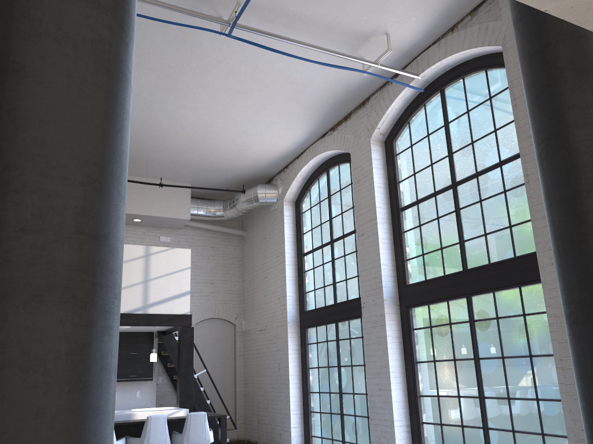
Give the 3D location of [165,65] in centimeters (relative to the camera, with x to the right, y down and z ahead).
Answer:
(-174, -220, 683)

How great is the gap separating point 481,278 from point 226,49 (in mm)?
4211

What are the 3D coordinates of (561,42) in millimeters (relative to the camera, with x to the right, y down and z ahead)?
(1708, -1210, 3310)

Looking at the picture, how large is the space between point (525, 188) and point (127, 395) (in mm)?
7980

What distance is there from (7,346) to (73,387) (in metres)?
0.21

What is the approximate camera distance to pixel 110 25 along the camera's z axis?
1841 mm

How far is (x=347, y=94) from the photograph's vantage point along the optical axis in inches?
304

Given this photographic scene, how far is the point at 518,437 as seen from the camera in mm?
5298

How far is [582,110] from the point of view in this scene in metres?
3.16

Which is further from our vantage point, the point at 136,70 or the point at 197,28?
the point at 136,70

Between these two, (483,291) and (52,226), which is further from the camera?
(483,291)

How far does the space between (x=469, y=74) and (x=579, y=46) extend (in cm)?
318

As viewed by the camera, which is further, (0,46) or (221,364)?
(221,364)

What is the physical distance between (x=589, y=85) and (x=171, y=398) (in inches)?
377

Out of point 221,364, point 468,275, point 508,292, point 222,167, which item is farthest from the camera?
point 221,364

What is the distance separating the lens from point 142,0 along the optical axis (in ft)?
17.1

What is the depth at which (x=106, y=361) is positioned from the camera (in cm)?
161

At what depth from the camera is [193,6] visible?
18.9 ft

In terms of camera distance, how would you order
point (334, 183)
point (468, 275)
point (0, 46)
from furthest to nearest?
point (334, 183) > point (468, 275) > point (0, 46)

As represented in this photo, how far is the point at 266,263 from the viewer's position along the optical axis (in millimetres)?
10732

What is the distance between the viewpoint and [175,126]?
8.52 meters

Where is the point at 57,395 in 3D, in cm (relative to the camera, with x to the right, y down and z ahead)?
(-67, 46, 144)

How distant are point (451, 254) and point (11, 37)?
5600 millimetres
